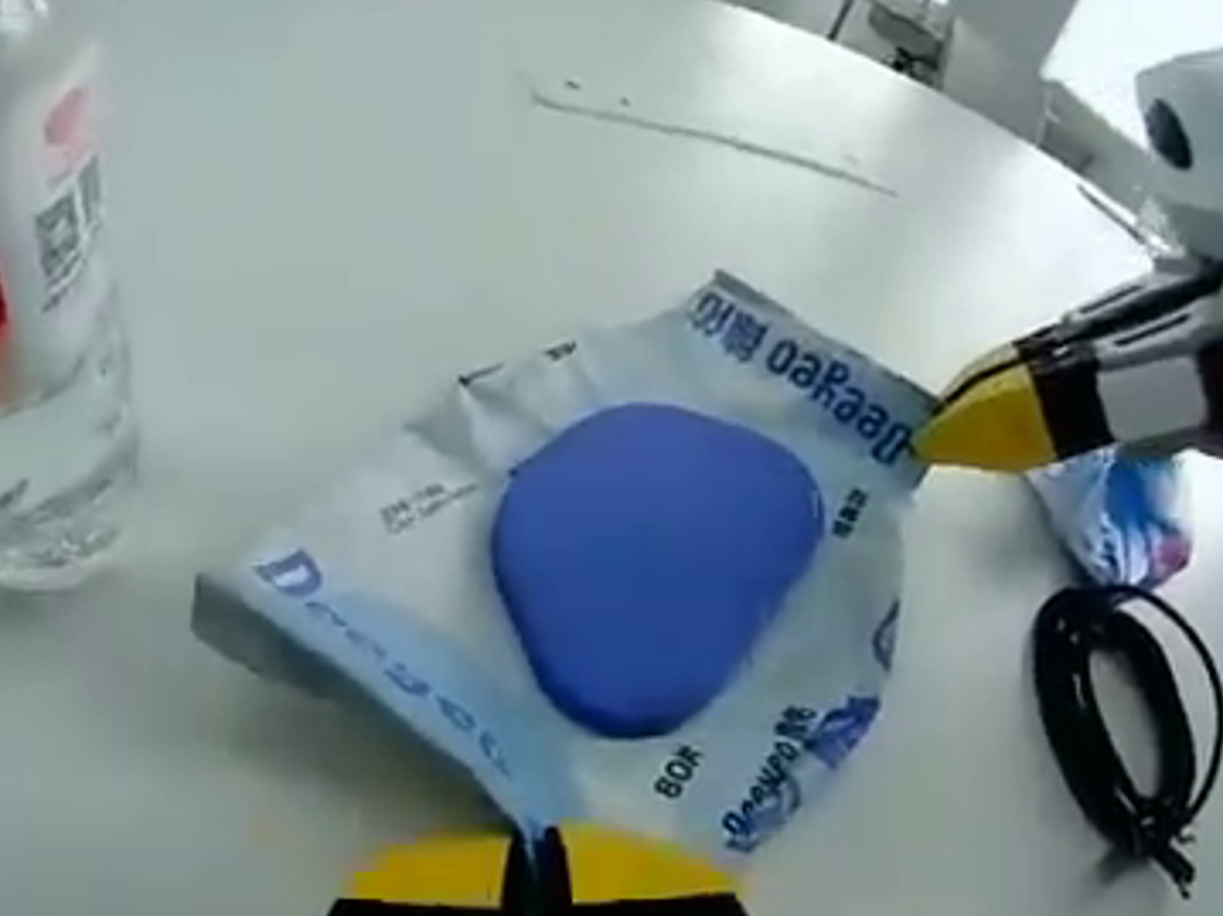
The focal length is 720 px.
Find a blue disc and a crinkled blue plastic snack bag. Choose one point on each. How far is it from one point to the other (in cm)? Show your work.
Blue disc: at (659, 532), depth ≈ 17.6 cm
Crinkled blue plastic snack bag: at (362, 601), depth ≈ 13.5 cm
Difference across the image ≈ 6.4 cm
Depth difference = 17.6 − 13.5 = 4.1 cm
Total distance = √(difference across the image² + depth difference²) = √(6.4² + 4.1²) = 7.6 cm
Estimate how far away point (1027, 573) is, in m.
0.231
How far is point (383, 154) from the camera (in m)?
0.284
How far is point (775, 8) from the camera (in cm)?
262.0
